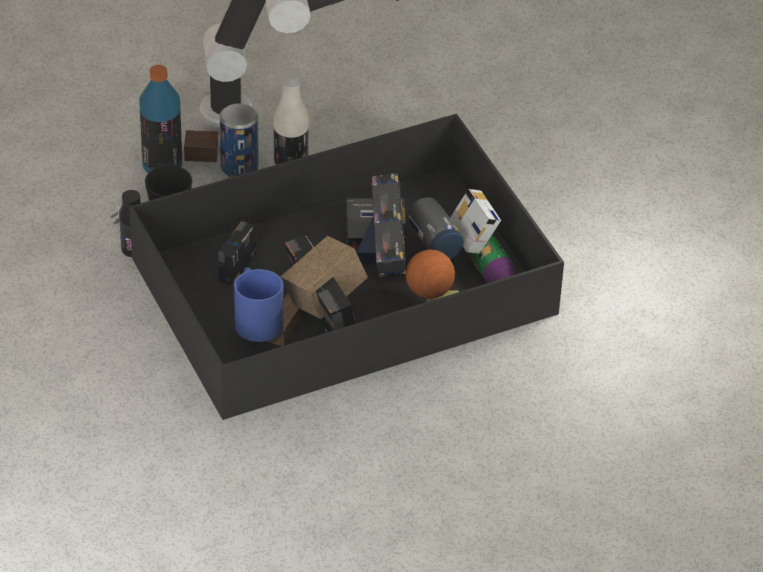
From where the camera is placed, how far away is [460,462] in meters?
4.117

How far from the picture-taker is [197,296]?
4.360 m

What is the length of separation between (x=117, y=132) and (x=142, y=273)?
1.224ft

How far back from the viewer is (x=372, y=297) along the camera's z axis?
14.334 ft

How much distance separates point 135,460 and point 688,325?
0.945m

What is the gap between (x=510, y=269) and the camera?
14.305 ft

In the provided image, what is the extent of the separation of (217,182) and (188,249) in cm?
13.2

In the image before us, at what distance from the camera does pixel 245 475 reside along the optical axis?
4.086 metres

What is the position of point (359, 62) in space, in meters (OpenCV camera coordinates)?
(-0.040, -0.409, 4.807)

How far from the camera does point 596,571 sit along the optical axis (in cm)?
396.8

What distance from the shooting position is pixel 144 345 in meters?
4.281

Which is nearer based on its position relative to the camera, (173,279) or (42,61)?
(173,279)

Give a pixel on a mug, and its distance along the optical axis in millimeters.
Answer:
[258, 304], 4183 millimeters

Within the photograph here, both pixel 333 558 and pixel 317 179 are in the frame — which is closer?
pixel 333 558

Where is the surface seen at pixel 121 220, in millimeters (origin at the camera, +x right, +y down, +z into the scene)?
(-433, -108, 4380)

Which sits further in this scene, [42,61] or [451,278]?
[42,61]

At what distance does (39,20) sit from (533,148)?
0.959 m

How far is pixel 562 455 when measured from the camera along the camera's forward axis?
13.562ft
